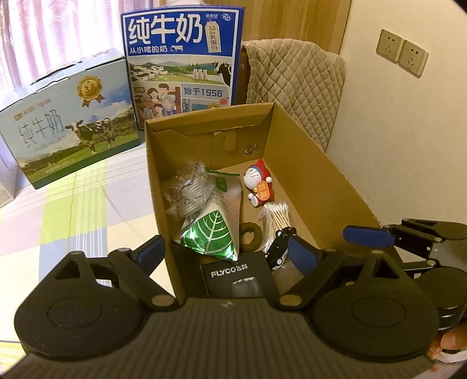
The green leaf-print packet stays put; if you carried the cardboard box at (323, 201) there, would you move it right or left across the image?
Options: left | right
left
Hey, the place where the brown scrunchie at (253, 228) is: how would the cardboard box at (323, 201) have to move to get there, in the camera's left/right, up/down and forward/back?
Options: right 96 millimeters, up 41 millimeters, forward 36 millimeters | right 96 millimeters, down 41 millimeters, forward 36 millimeters | left 96 millimeters, up 41 millimeters, forward 36 millimeters | left 96 millimeters, down 41 millimeters, forward 36 millimeters
left 96 millimeters, down 41 millimeters, forward 36 millimeters
